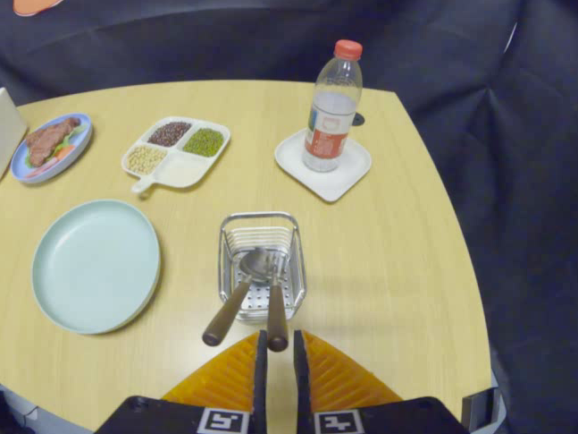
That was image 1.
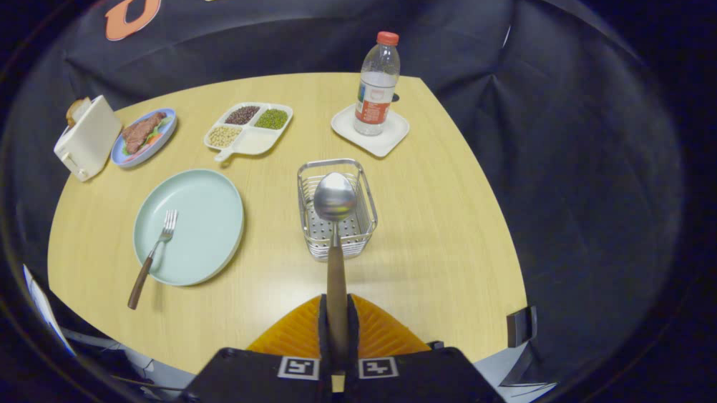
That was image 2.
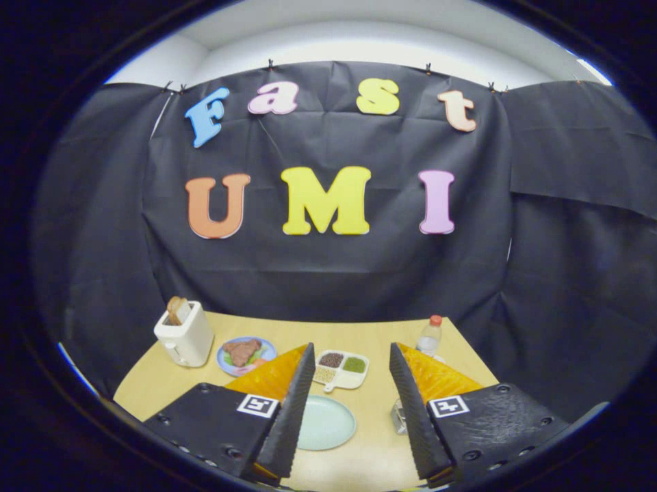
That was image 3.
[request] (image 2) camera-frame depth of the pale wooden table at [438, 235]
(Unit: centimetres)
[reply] 32.2 centimeters
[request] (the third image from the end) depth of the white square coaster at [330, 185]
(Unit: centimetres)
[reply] 42.6 centimeters
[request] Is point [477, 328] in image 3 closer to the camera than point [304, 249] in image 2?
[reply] No
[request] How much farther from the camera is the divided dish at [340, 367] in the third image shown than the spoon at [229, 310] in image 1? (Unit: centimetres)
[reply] 35.2 centimeters
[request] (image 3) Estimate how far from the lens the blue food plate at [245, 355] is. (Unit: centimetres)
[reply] 56.1 centimeters
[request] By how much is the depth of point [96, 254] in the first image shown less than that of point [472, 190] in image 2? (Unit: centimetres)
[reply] 5.2 centimeters
